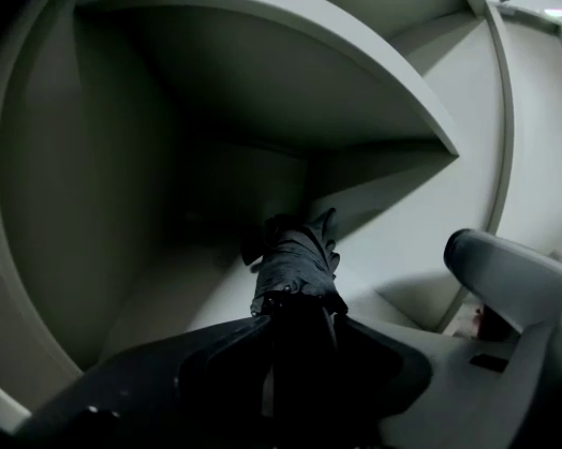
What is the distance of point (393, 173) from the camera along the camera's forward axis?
178mm

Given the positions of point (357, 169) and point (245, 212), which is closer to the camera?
point (357, 169)

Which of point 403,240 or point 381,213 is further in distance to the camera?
point 381,213

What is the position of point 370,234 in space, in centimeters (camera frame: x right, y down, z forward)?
(13.1, 1.3, 21.4)

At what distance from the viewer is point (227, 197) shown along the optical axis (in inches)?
14.30

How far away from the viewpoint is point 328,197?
31.5 cm

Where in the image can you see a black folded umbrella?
(295, 259)

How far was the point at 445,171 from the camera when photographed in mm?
113

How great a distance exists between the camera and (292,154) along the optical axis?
0.38 m

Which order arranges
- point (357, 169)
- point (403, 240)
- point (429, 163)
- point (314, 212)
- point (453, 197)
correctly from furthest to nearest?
point (314, 212) > point (357, 169) > point (403, 240) > point (429, 163) > point (453, 197)

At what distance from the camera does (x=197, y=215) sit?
0.35 metres

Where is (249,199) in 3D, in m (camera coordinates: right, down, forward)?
(-0.074, -0.058, 0.380)

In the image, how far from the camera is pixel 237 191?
366mm

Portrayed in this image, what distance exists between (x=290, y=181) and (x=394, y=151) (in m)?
0.25

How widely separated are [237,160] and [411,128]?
0.32 m

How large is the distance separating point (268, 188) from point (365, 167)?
22.5 centimetres

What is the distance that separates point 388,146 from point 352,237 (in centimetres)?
15.0

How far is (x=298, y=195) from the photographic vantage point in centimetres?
41.1
